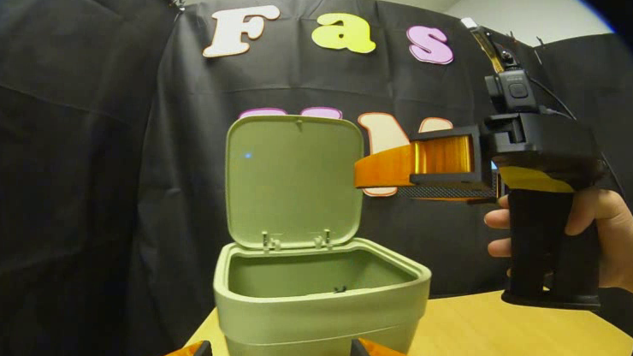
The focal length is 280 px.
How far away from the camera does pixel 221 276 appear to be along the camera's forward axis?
205mm

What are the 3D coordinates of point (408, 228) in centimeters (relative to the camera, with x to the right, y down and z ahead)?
(28.1, 16.1, 77.3)

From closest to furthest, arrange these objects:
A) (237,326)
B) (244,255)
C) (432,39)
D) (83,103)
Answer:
(237,326)
(244,255)
(83,103)
(432,39)

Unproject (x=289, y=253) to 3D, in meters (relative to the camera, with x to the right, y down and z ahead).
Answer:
(-0.035, 0.113, 0.343)

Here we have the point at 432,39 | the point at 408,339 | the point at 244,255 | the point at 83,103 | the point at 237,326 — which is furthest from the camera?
the point at 432,39

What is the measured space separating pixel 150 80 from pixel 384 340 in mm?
984

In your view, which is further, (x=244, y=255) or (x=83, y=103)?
(x=83, y=103)

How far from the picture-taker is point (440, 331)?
468 mm

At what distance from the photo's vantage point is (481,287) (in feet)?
2.586

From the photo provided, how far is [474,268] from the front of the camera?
0.781 m

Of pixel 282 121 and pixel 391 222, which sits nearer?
pixel 282 121

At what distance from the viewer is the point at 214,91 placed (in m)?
0.792

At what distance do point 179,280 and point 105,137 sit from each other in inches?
22.46

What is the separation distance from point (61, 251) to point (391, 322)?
63.9cm

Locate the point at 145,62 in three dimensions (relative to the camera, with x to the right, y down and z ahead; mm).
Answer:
(-530, -469, 688)

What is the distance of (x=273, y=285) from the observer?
1.145 feet

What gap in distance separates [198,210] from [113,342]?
54.9cm

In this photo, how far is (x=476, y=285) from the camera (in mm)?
786

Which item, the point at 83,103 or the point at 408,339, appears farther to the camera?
the point at 83,103

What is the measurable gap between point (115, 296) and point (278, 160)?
675 mm

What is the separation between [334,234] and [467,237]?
2.106 feet

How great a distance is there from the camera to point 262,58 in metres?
0.810

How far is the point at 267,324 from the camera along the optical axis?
15.6 centimetres
